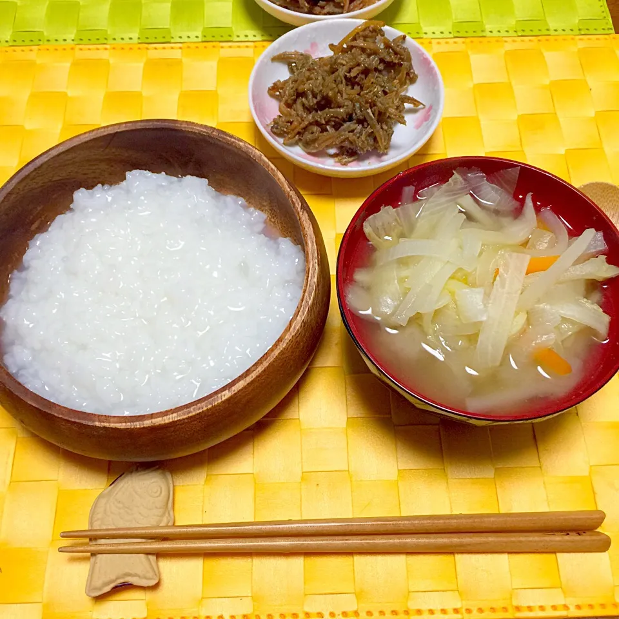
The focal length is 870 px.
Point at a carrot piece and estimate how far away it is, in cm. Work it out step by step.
Location: (552, 362)
Edge pixels: (534, 352), (571, 372)
Apparent span = sqrt((571 - 534)^2 + (372 - 352)^2) = 42 px
Real span ≈ 1.6 cm
Depth = focal length * real span / apparent span = 870 * 1.6 / 42 = 33.1 cm
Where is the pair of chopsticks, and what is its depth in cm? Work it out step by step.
Location: (360, 534)
Edge pixels: (58, 549), (608, 538)
Apparent span = sqrt((608 - 58)^2 + (549 - 538)^2) = 550 px
Real span ≈ 21.7 cm
Depth = focal length * real span / apparent span = 870 * 21.7 / 550 = 34.3 cm
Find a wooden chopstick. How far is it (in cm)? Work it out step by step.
Location: (372, 543)
Edge pixels: (62, 547), (608, 543)
Apparent span = sqrt((608 - 62)^2 + (547 - 543)^2) = 546 px
Real span ≈ 21.5 cm
Depth = focal length * real span / apparent span = 870 * 21.5 / 546 = 34.3 cm
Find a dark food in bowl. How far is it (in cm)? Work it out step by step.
Location: (345, 95)
Edge pixels: (277, 136), (410, 55)
Apparent span = sqrt((410 - 277)^2 + (136 - 55)^2) = 156 px
Real span ≈ 7.6 cm
Depth = focal length * real span / apparent span = 870 * 7.6 / 156 = 42.4 cm
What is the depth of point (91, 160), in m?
0.384
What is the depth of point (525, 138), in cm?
44.3
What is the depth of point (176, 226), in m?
0.379
